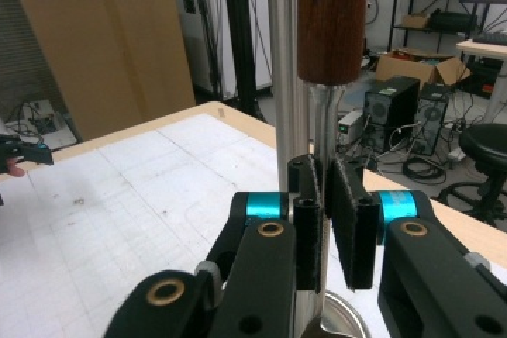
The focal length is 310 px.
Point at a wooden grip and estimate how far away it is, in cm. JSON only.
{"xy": [330, 17], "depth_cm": 8.1}
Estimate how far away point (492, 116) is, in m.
1.744
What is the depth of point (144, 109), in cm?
203.2
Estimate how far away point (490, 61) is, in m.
2.814
